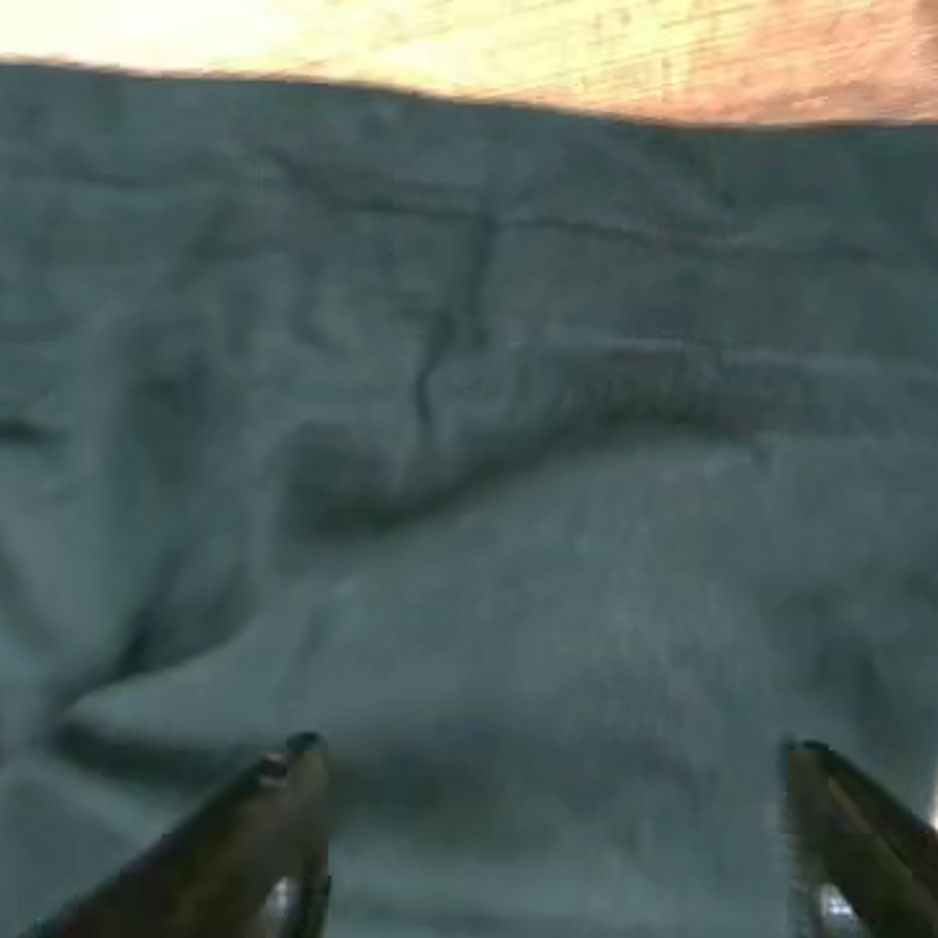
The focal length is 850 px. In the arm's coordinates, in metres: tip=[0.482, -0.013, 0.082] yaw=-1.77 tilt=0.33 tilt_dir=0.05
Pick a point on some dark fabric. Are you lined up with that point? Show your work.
Dark fabric: pixel (412, 426)
Where the gripper would land: (604, 595)
Offset right in the picture ≈ -0.041 m
Offset up in the picture ≈ 0.035 m
Picture right, in the arm's axes = (cos(yaw), sin(yaw)) = (cos(-1.77), sin(-1.77)) = (-0.198, -0.980)
Picture up, in the arm's axes = (-sin(yaw), cos(yaw)) = (0.980, -0.198)
Move = offset right × picture right + offset up × picture up = -0.041 × (-0.198, -0.980) + 0.035 × (0.980, -0.198) = (0.042, 0.033) m
New position = tip + move = (0.482, -0.013) + (0.042, 0.033) = (0.524, 0.020) m
Length of the move = √(0.042² + 0.033²) = 0.053 m
Lined up (within 0.02 m)? 0.053 ≥ 0.02, so no
